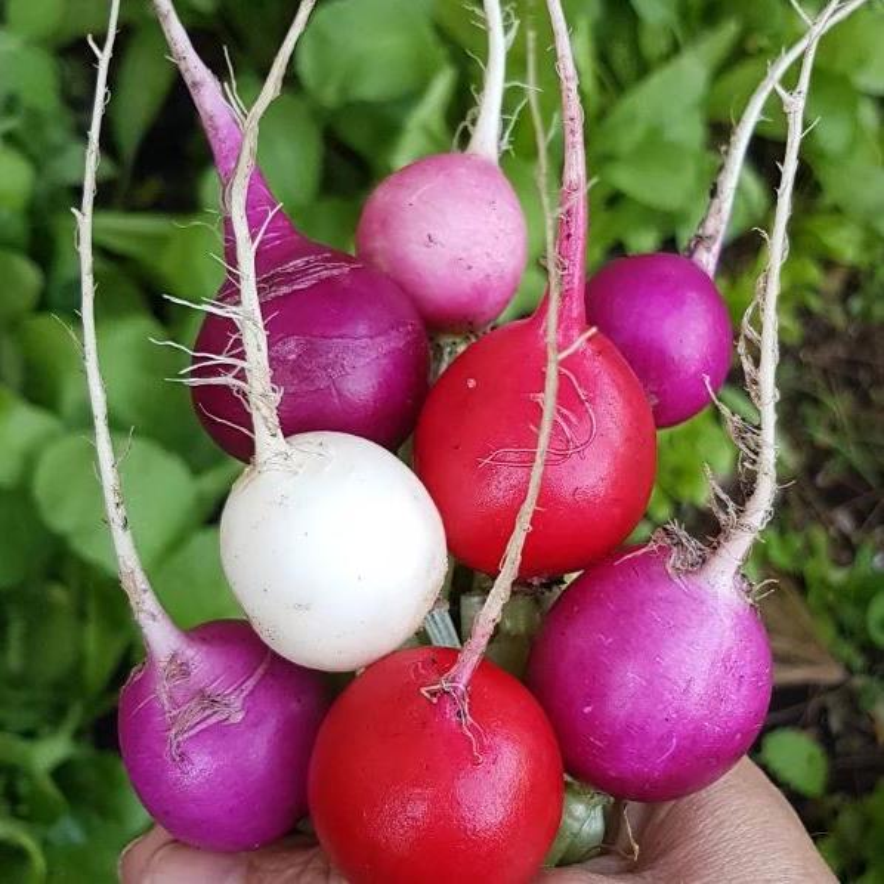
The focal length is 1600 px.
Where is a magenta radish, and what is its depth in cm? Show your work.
Pixel: (201, 674)
Endpoints: (113, 6), (243, 846)
Size in pixels = √((243 - 113)² + (846 - 6)²) = 850 px
Real size ≈ 12.5 cm
Depth = focal length · real size / size in pixels = 1600 · 12.5 / 850 = 23.5 cm
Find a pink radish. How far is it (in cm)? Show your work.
Pixel: (676, 603)
Endpoints: (617, 793), (835, 0)
Size in pixels = √((835 - 617)² + (793 - 0)²) = 822 px
Real size ≈ 11.9 cm
Depth = focal length · real size / size in pixels = 1600 · 11.9 / 822 = 23.2 cm
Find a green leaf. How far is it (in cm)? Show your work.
Pixel: (141, 490)
Endpoints: (34, 485), (195, 509)
Size in pixels = √((195 - 34)² + (509 - 485)²) = 163 px
Real size ≈ 3.4 cm
Depth = focal length · real size / size in pixels = 1600 · 3.4 / 163 = 33.4 cm
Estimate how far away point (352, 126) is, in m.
0.428
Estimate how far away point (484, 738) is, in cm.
21.7
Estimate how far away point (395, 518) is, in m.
0.219
